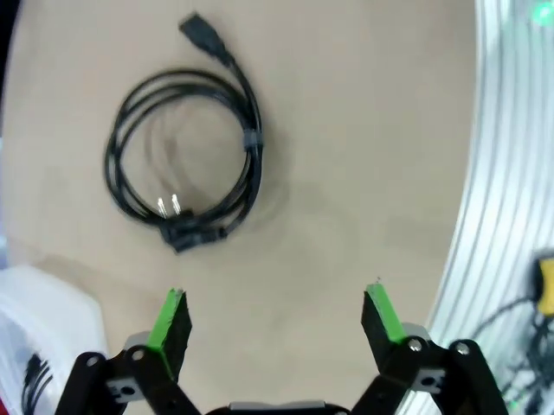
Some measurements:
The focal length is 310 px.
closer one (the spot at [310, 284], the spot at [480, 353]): the spot at [480, 353]
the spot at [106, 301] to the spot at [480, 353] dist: 39.0 cm
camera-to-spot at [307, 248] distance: 28.6 cm
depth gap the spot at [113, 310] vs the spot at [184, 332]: 21.0 cm
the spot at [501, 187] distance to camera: 37.2 cm
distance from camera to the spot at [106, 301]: 34.5 cm
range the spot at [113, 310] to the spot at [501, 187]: 55.7 cm
